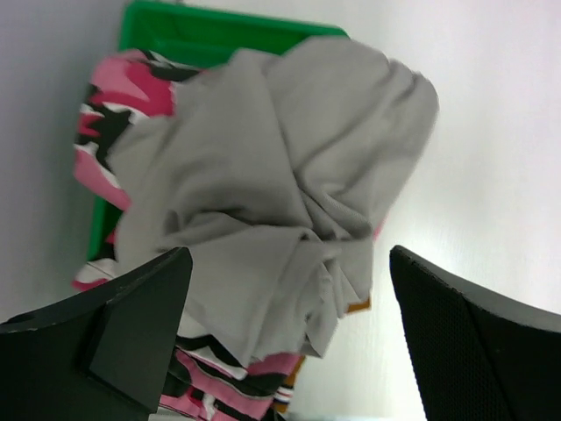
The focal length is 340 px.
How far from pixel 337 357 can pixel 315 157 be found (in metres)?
0.297

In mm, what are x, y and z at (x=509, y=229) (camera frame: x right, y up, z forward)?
(282, -23, 426)

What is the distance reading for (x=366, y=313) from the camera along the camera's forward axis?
424 millimetres

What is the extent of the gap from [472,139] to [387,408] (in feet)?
1.156

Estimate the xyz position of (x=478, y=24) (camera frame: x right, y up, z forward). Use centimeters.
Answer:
(24.4, 23.6, 42.7)

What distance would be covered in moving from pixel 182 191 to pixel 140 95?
0.398ft

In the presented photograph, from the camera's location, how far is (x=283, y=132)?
0.751 feet

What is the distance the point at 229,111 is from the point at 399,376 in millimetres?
383

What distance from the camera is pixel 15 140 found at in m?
0.298

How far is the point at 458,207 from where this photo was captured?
0.426 meters

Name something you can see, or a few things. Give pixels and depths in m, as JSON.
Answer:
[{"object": "green tray", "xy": [220, 30], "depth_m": 0.383}]

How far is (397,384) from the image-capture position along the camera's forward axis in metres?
0.424

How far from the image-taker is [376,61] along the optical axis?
0.835 ft

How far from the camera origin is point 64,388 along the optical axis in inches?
2.75

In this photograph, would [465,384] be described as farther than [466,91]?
No

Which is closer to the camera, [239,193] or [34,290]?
[239,193]

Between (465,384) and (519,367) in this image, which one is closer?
(519,367)

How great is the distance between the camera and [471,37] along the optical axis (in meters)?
0.427
